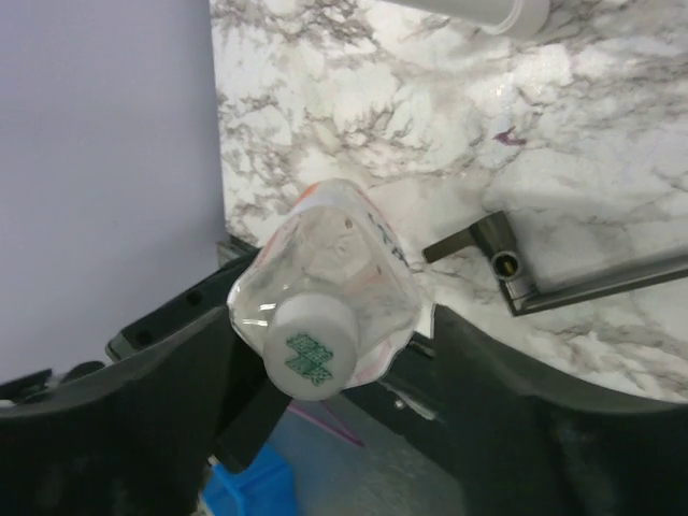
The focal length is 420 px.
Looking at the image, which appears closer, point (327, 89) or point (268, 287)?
point (268, 287)

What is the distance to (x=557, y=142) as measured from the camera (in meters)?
0.30

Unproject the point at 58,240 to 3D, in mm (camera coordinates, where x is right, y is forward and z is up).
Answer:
(-434, 626, 31)

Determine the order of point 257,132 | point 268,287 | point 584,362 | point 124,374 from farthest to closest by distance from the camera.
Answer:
point 257,132 > point 584,362 > point 268,287 > point 124,374

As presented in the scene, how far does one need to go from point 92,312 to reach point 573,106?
2.374 ft

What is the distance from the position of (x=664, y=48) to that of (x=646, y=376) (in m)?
0.21

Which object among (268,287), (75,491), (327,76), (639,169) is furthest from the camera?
(327,76)

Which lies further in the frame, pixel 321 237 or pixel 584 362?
pixel 584 362

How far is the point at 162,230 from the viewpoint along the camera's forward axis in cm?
72.6

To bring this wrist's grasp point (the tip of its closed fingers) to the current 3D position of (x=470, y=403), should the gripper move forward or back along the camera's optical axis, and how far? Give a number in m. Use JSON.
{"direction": "back", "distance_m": 0.047}

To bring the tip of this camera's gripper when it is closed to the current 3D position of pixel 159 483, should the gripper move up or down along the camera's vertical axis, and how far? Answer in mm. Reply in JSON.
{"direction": "down", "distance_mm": 29}

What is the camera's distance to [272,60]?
54.7cm

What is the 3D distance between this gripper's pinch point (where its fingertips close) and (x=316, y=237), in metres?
0.04

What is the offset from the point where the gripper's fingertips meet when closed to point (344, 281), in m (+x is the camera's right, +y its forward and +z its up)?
(0.005, 0.014, 0.012)

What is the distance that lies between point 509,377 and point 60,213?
2.334 ft

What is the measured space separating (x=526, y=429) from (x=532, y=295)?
0.928 feet

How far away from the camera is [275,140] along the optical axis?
0.58 meters

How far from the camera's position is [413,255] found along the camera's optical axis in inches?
17.22

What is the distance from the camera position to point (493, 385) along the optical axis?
0.09 m

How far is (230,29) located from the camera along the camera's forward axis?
60.8cm

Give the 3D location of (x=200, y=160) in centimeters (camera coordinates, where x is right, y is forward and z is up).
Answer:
(-25.7, 73.5, 17.5)

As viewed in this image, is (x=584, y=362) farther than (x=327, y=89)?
No

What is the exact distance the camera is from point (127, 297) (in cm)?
71.6

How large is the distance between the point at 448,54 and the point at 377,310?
281 millimetres

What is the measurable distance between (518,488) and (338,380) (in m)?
0.07

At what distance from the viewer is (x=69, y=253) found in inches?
25.21

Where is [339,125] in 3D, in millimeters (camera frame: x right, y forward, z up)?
(-9, 479, 154)
